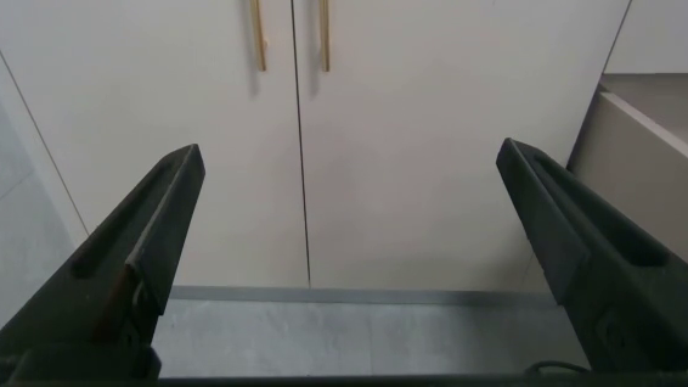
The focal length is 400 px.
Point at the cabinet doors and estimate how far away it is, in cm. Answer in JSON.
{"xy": [422, 107], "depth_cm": 52.4}
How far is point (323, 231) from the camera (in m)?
0.65
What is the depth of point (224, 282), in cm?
73.1
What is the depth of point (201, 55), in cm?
49.2
